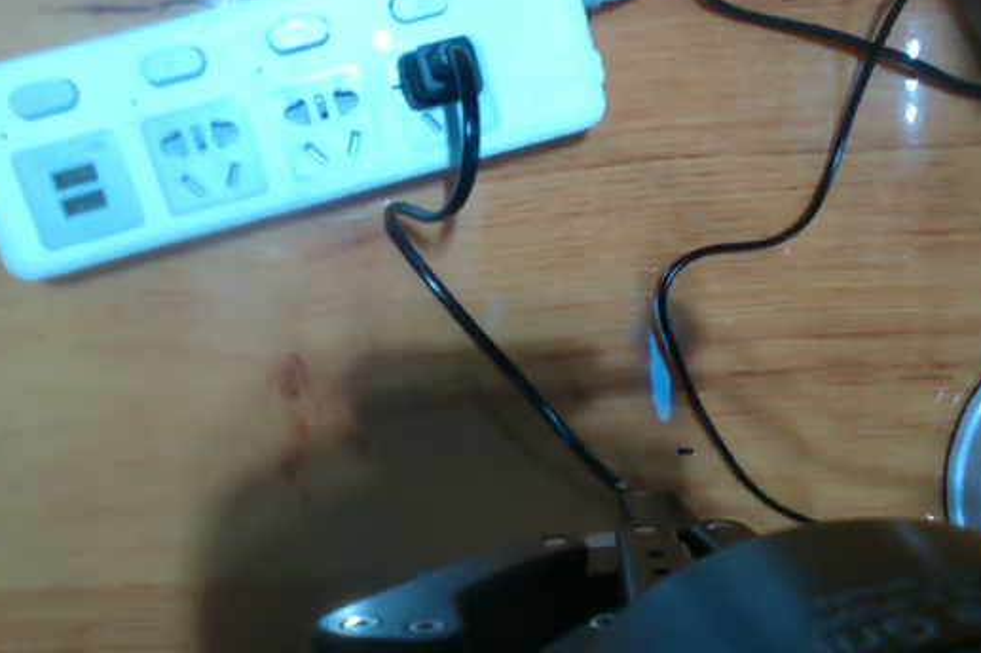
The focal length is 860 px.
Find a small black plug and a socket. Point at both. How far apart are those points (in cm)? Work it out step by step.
Small black plug: at (427, 74), depth ~ 29.3 cm
Socket: at (200, 137), depth ~ 28.8 cm
Difference in the image plane ~ 7.9 cm
Depth difference = 29.3 - 28.8 = 0.5 cm
Total distance = sqrt(difference in the image plane**2 + depth difference**2) = sqrt(7.9**2 + 0.5**2) = 7.9 cm
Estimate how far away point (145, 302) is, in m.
0.322
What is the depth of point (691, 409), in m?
0.366
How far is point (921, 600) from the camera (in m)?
0.082
